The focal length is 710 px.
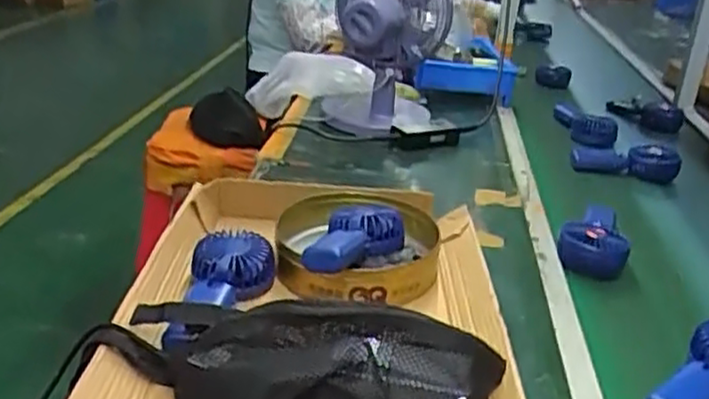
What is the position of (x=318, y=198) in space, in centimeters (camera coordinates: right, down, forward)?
(-4.3, -0.1, 87.1)

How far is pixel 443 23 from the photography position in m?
1.211

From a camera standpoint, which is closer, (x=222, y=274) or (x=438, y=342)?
(x=438, y=342)

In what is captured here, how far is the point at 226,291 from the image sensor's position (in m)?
0.706

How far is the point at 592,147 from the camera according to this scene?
4.214ft

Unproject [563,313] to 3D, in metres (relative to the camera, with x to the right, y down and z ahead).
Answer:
(0.228, 0.124, 0.768)

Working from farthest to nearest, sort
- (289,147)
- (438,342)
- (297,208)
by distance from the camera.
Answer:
(289,147) > (297,208) > (438,342)

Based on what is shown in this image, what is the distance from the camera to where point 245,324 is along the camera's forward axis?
0.579 m

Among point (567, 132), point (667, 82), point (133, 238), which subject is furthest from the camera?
point (133, 238)

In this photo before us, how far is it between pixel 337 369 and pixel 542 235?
44.3 cm

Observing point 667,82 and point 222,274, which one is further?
point 667,82

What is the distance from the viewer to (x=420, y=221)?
2.812 feet

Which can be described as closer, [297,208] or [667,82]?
[297,208]

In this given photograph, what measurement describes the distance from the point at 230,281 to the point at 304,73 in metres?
0.619

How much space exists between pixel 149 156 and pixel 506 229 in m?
0.804

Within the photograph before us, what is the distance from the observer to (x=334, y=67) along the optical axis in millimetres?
1307

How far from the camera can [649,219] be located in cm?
100.0

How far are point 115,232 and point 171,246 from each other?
134.6cm

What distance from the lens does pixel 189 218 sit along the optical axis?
81.4 cm

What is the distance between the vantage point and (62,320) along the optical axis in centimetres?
185.3

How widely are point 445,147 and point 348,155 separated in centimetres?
17.5

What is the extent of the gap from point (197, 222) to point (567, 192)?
3.045 feet

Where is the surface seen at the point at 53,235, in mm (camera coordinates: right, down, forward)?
(-850, 100, 2068)
